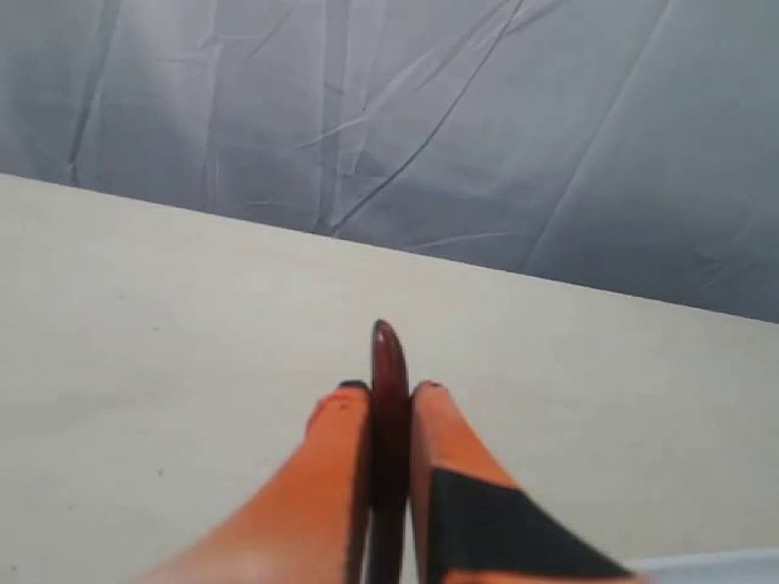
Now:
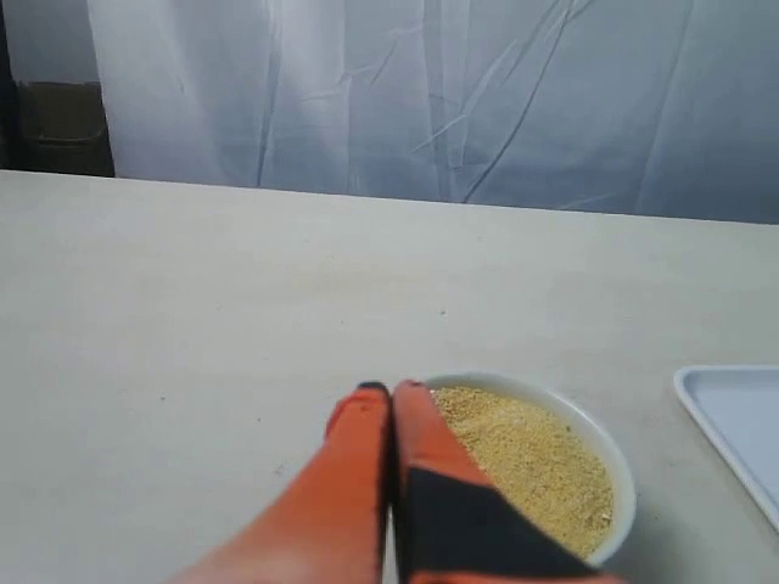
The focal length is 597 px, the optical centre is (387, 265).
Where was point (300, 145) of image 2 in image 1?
[140, 118]
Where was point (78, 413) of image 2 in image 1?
out of view
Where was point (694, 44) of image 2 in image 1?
[635, 86]
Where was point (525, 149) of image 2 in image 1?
[430, 168]
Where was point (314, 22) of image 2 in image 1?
out of view
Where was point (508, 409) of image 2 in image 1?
out of view
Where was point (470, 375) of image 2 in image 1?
out of view
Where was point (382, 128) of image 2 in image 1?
[258, 114]
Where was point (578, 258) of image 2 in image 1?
[487, 349]
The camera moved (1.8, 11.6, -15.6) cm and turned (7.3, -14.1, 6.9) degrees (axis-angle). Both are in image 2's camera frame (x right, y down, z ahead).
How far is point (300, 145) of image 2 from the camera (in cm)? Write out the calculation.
Match in image 1: (140, 118)
Lens distortion: small
Corrected for the turn = (140, 118) rotated by (-7.3, 14.1, -6.9) degrees = (292, 223)
Disparity in y = 223 - 145 = 78 px
Pixels from centre = 223 - 265 = -42 px
Depth = (focal length * move down - pixels from centre * move ahead) / disparity = (597 * 11.6 - (-42) * (-15.6)) / 78 = (6925.2 - 655.2) / 78 = 6270 / 78 = 80.4 cm
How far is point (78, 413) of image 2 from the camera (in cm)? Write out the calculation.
Match in image 1: out of view, so can't triangulate
Estimated depth ~ 36.8 cm
